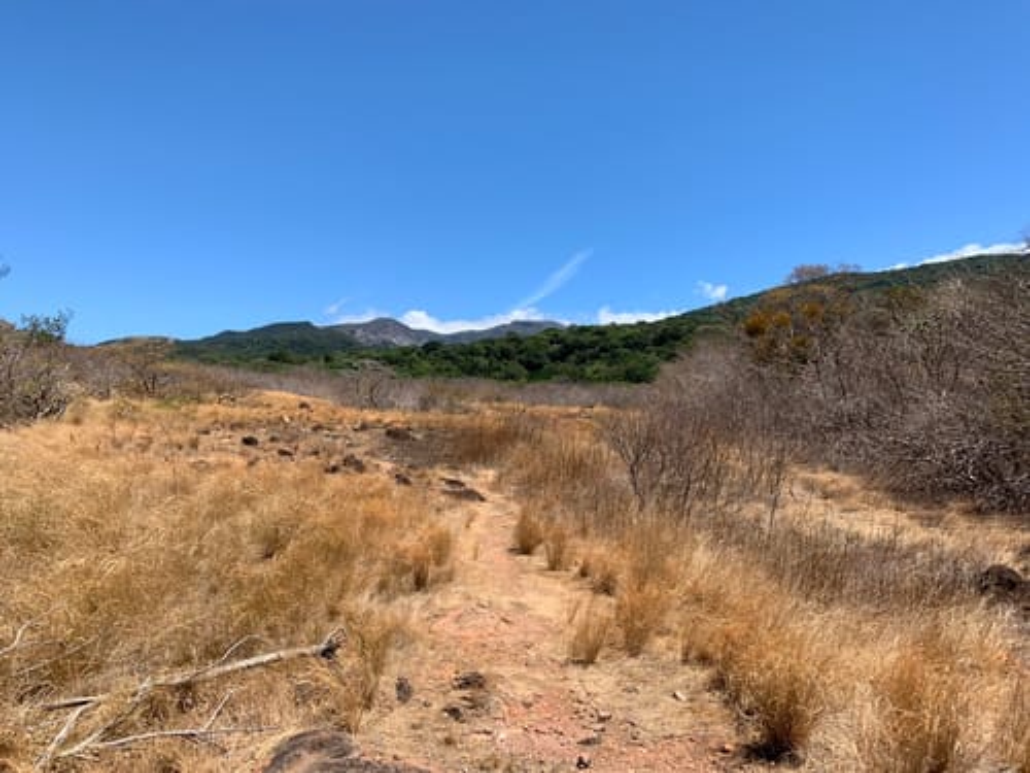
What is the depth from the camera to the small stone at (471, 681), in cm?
351.1
